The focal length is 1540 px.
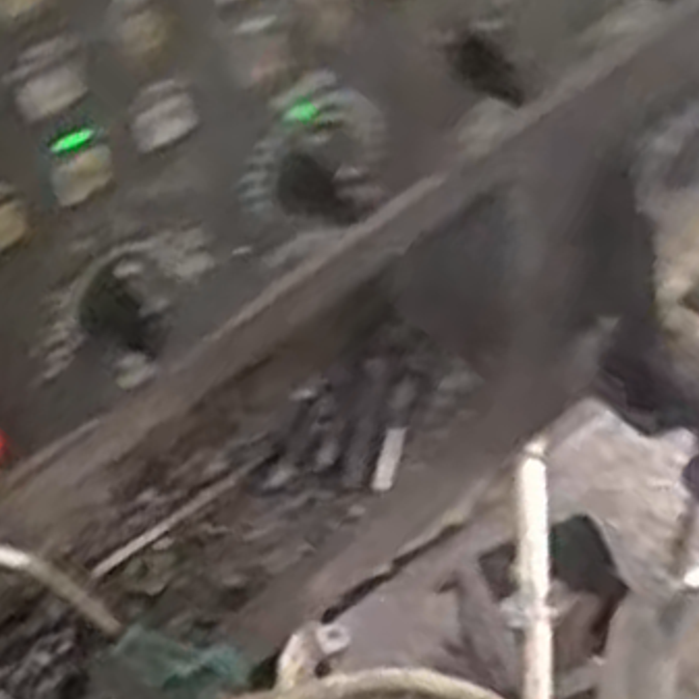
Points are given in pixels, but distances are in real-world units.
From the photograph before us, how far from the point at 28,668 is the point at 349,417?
0.17m

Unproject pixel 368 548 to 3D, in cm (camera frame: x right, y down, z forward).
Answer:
(0.8, 8.6, 66.0)

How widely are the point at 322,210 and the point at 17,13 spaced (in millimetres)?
132

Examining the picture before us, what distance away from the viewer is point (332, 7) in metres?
0.43

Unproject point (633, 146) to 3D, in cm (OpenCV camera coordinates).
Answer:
(11.3, -8.1, 61.5)

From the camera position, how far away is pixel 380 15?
1.469ft

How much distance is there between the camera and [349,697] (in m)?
1.05

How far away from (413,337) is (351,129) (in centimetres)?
25.1

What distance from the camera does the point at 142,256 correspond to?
17.46 inches

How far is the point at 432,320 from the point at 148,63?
323mm

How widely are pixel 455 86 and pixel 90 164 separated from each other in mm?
136

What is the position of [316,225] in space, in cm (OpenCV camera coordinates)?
(-1.0, -3.8, 47.9)

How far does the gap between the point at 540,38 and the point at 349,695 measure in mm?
650

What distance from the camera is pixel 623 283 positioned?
26.85 inches

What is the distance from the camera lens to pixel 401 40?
461mm

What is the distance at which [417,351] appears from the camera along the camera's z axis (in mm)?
704

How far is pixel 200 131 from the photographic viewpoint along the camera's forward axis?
0.43 meters

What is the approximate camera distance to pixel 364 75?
455mm
